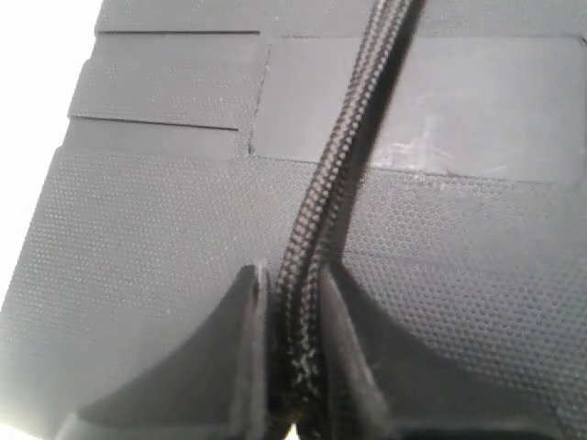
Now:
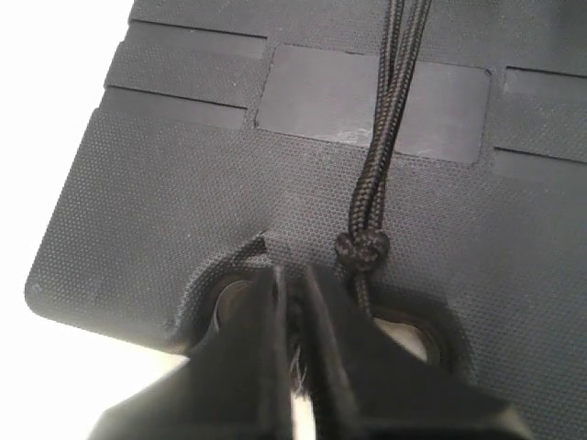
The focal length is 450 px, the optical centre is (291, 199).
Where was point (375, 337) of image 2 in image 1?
on the gripper
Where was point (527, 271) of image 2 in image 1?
out of view
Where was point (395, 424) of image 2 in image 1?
on the gripper
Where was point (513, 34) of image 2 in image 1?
out of view
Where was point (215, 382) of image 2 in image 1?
on the gripper
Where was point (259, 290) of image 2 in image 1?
on the gripper
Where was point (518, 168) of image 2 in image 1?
out of view
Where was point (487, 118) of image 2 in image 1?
out of view
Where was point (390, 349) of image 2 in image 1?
on the gripper
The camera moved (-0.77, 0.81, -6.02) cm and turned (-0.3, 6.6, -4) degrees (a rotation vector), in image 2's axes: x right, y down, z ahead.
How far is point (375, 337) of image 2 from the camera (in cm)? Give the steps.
Same point in image 1: it moves with the camera, so can't triangulate
Estimated depth ≈ 7.8 cm
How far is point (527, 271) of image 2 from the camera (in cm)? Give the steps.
Same point in image 1: out of view, so can't triangulate
Estimated depth ≈ 16.6 cm
